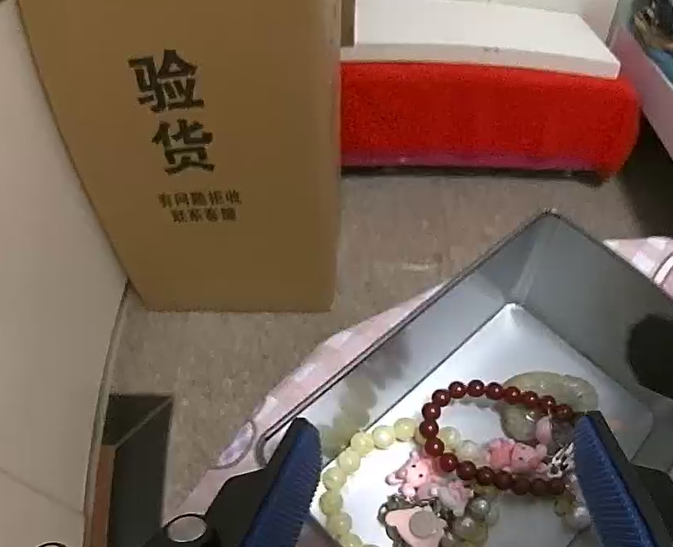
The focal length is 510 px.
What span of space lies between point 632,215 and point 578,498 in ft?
4.209

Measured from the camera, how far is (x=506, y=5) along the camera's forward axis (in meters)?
1.203

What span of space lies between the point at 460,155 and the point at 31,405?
3.494 ft

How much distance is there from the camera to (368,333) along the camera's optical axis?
0.762ft

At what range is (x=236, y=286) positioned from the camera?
103.9 cm

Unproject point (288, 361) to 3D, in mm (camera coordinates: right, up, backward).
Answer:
(-101, -177, -1028)

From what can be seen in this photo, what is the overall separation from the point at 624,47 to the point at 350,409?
4.674 ft

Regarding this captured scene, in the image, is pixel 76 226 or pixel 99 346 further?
pixel 99 346

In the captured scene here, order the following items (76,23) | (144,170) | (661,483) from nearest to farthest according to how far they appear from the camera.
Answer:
(661,483) < (76,23) < (144,170)

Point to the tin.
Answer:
[557,285]

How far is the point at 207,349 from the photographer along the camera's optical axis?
104.9 centimetres

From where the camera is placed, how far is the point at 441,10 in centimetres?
115.6

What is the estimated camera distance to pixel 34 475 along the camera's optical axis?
2.160ft

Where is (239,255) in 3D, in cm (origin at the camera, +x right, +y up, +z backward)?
(-18.6, 3.5, -96.5)

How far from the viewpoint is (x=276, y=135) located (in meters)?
0.755

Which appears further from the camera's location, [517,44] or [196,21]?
[517,44]

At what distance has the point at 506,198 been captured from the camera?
1267mm

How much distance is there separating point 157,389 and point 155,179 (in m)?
0.432
